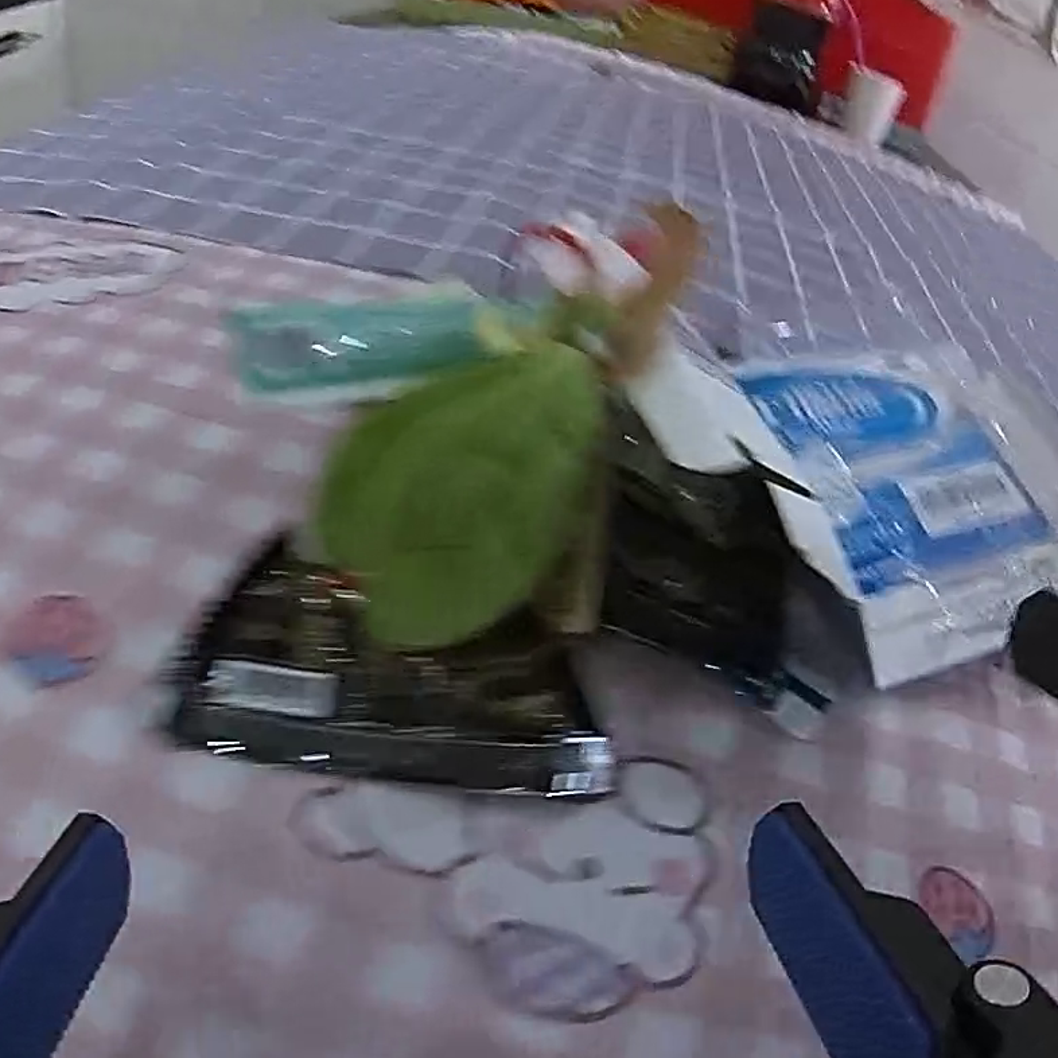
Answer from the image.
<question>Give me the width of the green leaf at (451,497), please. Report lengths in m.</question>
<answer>I'd say 0.057 m.</answer>
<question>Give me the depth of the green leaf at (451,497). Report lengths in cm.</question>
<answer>That's 14.5 cm.</answer>
